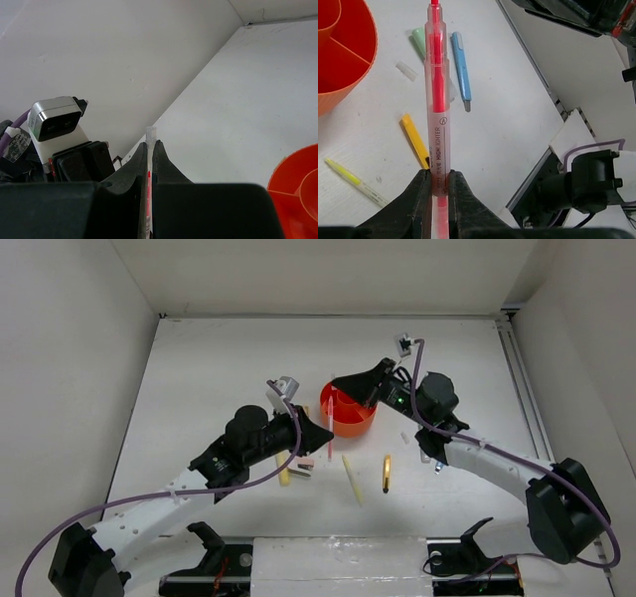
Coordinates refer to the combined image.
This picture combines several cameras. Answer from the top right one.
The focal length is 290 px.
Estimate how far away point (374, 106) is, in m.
0.372
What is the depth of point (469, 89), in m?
0.490
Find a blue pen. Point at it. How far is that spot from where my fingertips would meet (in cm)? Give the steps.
Where the fingertips would meet: at (442, 176), depth ~ 14.9 cm
Blue pen: at (460, 73), depth ~ 48.7 cm
Ahead = object depth - fingertip depth = 48.7 - 14.9 = 33.8 cm
Right of the fingertips ~ 1.8 cm
Down from the fingertips ~ -13.6 cm
Total distance = sqrt(ahead**2 + right**2 + down**2) = sqrt(33.8**2 + 1.8**2 + (-13.6)**2) = 36.5 cm
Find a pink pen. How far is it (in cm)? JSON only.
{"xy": [435, 73], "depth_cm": 11.8}
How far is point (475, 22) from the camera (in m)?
0.569
